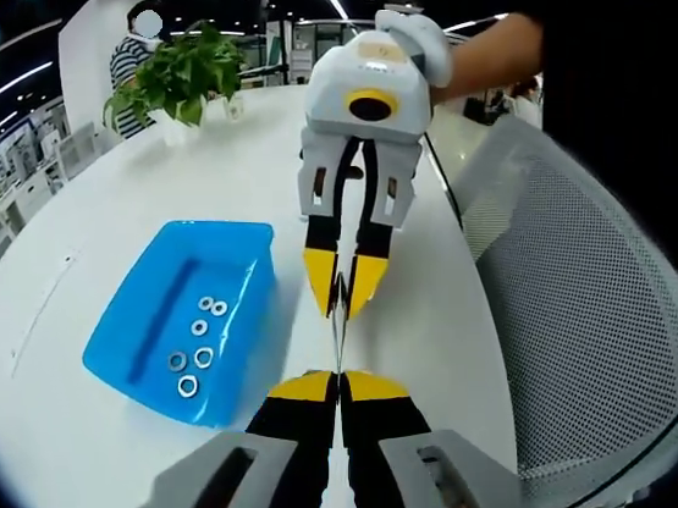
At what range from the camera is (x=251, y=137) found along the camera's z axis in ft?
1.85

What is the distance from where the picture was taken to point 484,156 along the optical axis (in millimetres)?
313

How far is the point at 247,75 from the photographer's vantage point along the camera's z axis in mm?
1475

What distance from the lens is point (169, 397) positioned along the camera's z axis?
5.60 inches

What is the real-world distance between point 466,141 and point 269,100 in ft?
10.50

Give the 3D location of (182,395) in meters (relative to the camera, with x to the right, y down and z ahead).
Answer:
(-0.116, 0.105, 0.145)

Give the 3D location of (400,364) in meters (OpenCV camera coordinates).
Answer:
(0.047, 0.084, 0.180)

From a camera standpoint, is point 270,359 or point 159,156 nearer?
point 270,359

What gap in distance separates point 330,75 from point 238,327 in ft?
0.53

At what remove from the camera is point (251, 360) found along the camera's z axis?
0.18 meters

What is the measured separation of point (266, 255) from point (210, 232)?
0.222 feet

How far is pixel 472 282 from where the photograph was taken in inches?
9.45

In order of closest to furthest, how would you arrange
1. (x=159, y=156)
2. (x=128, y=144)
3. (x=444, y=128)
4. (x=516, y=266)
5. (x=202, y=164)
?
(x=516, y=266), (x=202, y=164), (x=159, y=156), (x=128, y=144), (x=444, y=128)

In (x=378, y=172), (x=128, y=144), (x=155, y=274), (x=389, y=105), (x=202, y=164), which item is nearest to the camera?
(x=389, y=105)

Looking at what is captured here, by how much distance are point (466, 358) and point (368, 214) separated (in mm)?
140

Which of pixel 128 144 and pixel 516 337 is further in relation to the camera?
pixel 128 144

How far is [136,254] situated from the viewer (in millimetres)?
259

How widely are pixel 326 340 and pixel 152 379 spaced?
15.3cm

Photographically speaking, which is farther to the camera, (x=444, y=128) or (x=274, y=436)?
(x=444, y=128)

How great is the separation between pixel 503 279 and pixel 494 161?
16.7 cm

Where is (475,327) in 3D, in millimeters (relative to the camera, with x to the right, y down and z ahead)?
(122, 66, 201)

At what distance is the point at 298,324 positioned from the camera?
206 mm

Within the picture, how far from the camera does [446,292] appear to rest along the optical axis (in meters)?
0.23
